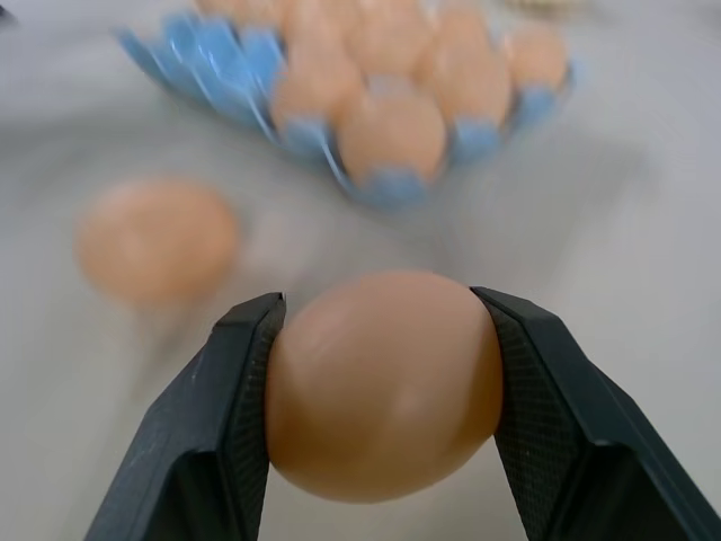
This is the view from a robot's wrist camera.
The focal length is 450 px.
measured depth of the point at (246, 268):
0.178 m
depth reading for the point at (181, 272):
0.143 m
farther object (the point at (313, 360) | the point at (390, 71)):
the point at (390, 71)
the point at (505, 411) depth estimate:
0.080 m
